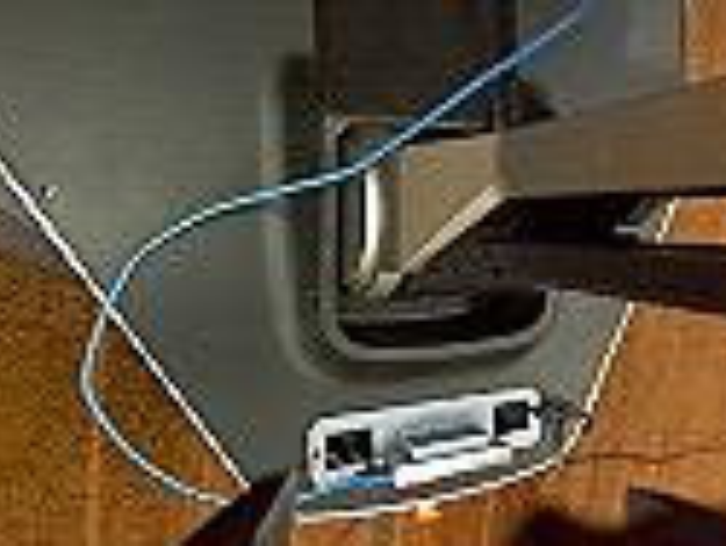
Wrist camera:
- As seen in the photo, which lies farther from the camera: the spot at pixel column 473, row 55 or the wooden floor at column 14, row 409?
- the wooden floor at column 14, row 409
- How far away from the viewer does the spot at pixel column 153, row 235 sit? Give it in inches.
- 14.7 inches
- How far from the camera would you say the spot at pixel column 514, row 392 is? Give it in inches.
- 18.7 inches
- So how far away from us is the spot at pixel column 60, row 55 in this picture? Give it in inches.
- 13.7 inches
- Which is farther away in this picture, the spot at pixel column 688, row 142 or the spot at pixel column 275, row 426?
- the spot at pixel column 275, row 426
